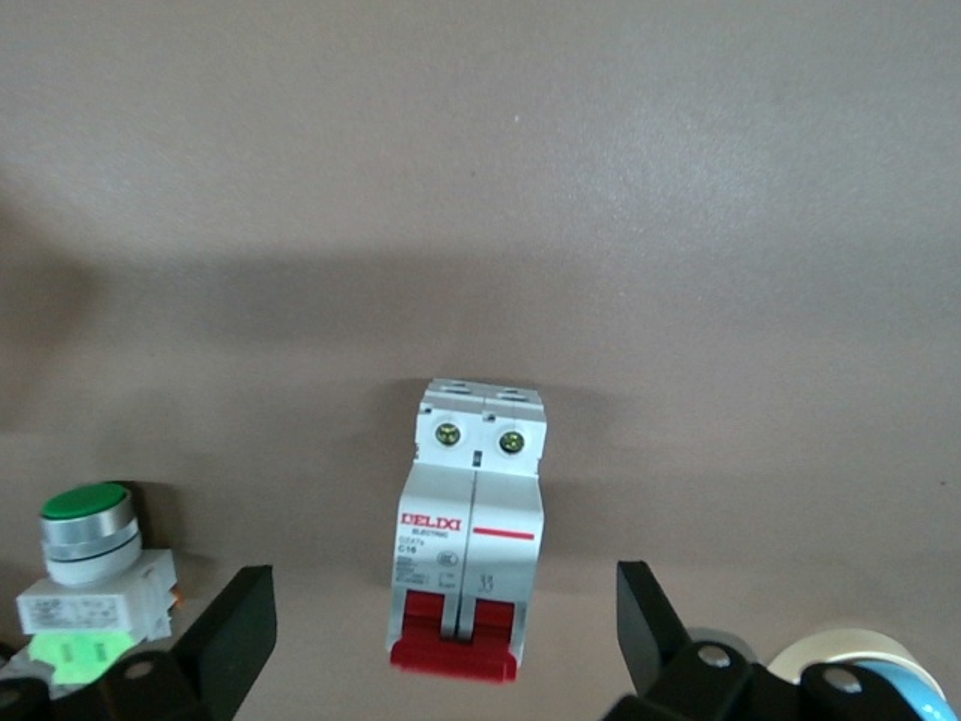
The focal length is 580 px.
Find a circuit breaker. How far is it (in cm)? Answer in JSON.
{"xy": [469, 546], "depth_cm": 14.5}
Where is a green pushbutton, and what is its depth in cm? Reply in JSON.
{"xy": [89, 561], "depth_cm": 19.4}
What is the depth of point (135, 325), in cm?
20.2
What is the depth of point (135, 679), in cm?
10.0
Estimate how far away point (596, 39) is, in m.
0.178
